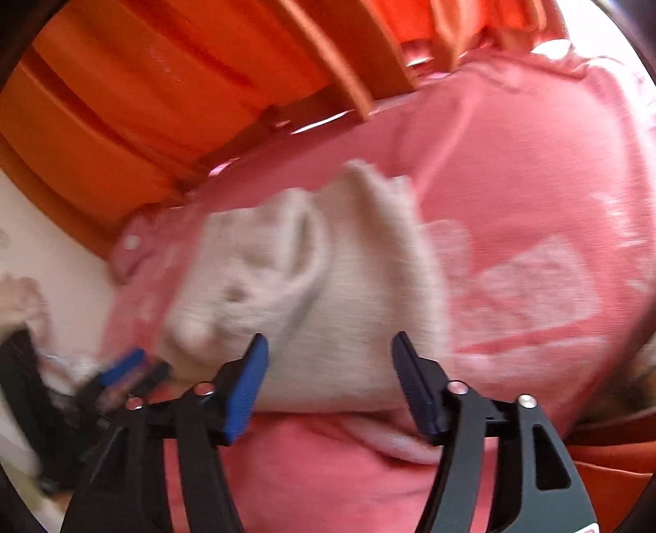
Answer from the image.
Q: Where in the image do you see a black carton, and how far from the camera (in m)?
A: not visible
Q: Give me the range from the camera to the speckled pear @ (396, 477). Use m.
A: no speckled pear in this image
